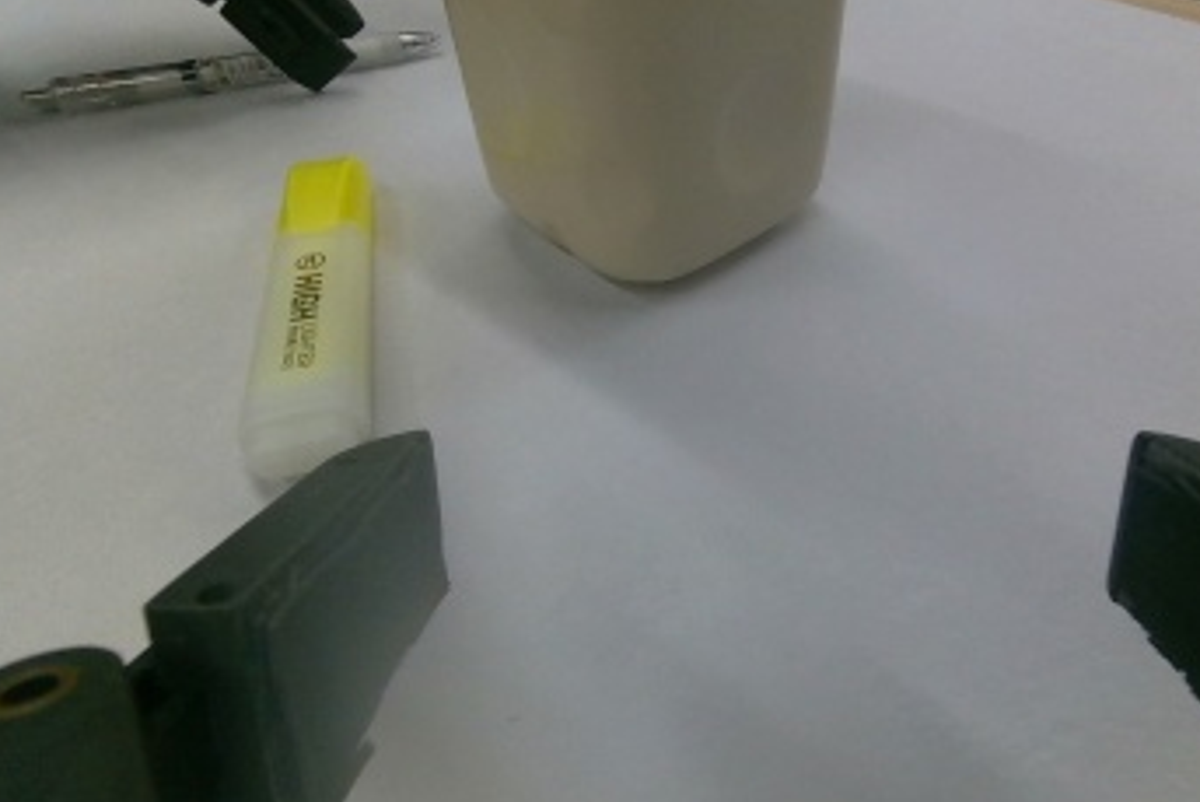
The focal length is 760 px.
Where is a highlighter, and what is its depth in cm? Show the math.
Position in the image: (306, 397)
Opposite edges: (262, 317), (367, 319)
Size in pixels = √((367 - 262)² + (319 - 317)²) = 105 px
Actual size ≈ 2.4 cm
Depth = focal length × actual size / size in pixels = 760 × 2.4 / 105 = 17.4 cm
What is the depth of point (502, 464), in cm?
16.5
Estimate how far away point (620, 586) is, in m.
0.14
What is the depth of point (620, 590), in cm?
14.4
